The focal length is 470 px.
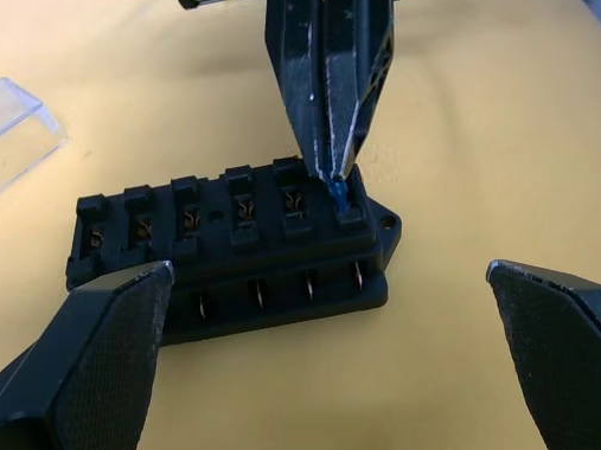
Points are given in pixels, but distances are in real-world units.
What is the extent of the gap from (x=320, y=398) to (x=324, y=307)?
2.5 centimetres

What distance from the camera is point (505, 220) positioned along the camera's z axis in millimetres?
155

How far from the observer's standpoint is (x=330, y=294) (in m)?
0.137

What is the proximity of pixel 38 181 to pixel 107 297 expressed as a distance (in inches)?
5.88

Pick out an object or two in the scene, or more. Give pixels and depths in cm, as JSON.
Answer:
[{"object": "blue fuse", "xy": [341, 198], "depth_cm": 12.7}, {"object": "fuse box", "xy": [240, 251], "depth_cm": 12.7}]

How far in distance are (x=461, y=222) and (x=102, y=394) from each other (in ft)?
0.410

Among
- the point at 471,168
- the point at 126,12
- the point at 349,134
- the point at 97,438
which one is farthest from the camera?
the point at 126,12

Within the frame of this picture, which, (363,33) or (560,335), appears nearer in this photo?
(560,335)

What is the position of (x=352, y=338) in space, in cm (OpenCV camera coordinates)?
(1.5, 3.4, 13.9)

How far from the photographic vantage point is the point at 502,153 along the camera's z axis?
17.3 cm

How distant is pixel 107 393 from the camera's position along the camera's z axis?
0.067 meters

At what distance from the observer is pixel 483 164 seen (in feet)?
0.560

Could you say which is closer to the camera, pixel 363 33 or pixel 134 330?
pixel 134 330

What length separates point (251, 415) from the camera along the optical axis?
0.128 metres

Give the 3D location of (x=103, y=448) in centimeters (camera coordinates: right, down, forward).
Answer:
(-2.9, 3.3, 6.6)

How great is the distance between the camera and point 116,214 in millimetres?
143

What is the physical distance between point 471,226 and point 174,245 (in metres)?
0.095

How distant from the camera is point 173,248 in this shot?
12.8cm
